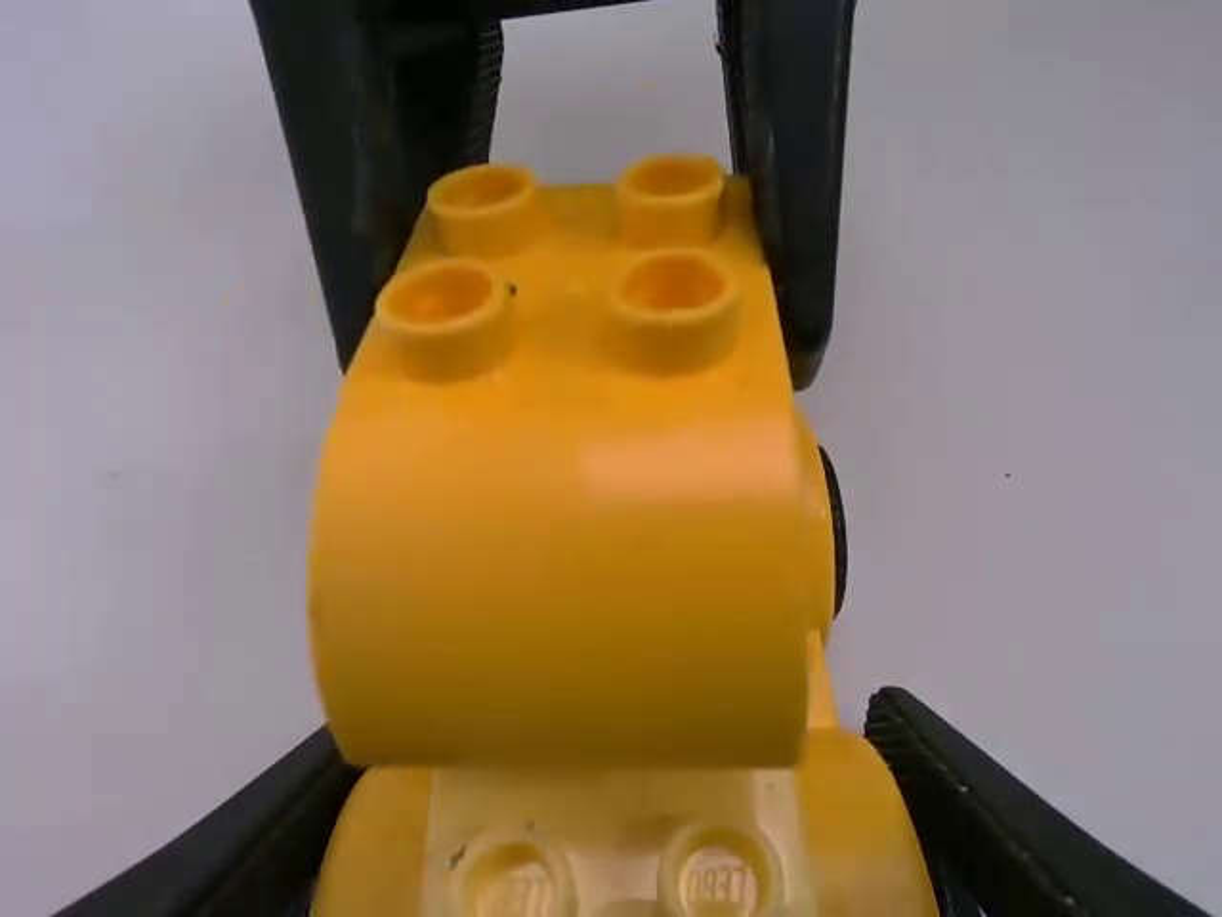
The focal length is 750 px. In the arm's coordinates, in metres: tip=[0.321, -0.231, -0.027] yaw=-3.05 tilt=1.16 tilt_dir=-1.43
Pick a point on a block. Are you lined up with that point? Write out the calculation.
Block: at (564, 572)
Going straight down, the gripper lands at: (631, 736)
Error right in the picture ≈ 0.001 m
Error up in the picture ≈ -0.007 m (measured parallel to the ground, though from here the point appears above the landing spot)
Picture right, in the arm's axes = (cos(yaw), sin(yaw)) = (cos(-3.05), sin(-3.05)) = (-0.996, -0.091)
Picture up, in the arm's axes = (-sin(yaw), cos(yaw)) = (0.091, -0.996)
Move = error right × picture right + error up × picture up = 0.001 × (-0.996, -0.091) + (-0.007) × (0.091, -0.996) = (-0.002, 0.007) m
New position = tip + move = (0.321, -0.231) + (-0.002, 0.007) = (0.319, -0.224) m
Length of the move = √((-0.002)² + 0.007²) = 0.007 m
Lined up (within 0.02 m)? 0.007 < 0.02, so yes
